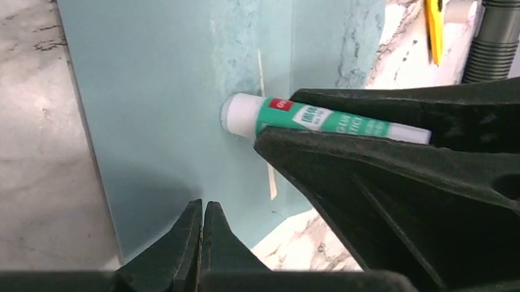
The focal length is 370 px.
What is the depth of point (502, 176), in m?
0.095
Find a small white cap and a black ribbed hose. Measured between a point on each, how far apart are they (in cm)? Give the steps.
Small white cap: at (241, 109), depth ≈ 14.9 cm
Black ribbed hose: at (494, 46), depth ≈ 43.6 cm
Offset across the image ≈ 33.9 cm
Depth offset = 43.6 - 14.9 = 28.7 cm
Total distance = sqrt(offset across the image^2 + depth offset^2) = sqrt(33.9^2 + 28.7^2) = 44.4 cm
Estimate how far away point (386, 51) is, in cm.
26.7
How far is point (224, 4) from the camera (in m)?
0.139
